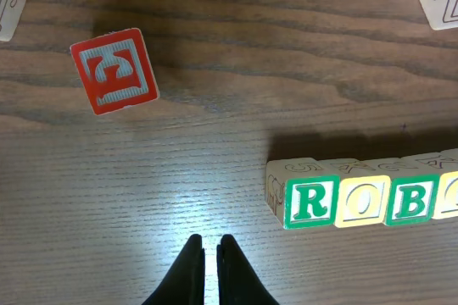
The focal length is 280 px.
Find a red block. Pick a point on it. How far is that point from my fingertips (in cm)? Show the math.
Where the fingertips would meet: pixel (206, 250), depth ≈ 9.5 cm
Red block: pixel (109, 56), depth ≈ 11.2 cm
Forward = object depth − fingertip depth = 11.2 − 9.5 = 1.7 cm
Right of the fingertips ≈ -4.0 cm
Down from the fingertips ≈ -7.3 cm
Distance = √(forward² + right² + down²) = √(1.7² + (-4.0)² + (-7.3)²) = 8.5 cm
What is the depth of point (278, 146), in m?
0.166
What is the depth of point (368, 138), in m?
0.173
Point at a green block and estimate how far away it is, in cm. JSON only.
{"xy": [413, 191], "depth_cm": 15.2}
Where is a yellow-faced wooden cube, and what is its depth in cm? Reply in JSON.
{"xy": [364, 185], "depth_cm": 14.6}
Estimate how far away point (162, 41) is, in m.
0.141
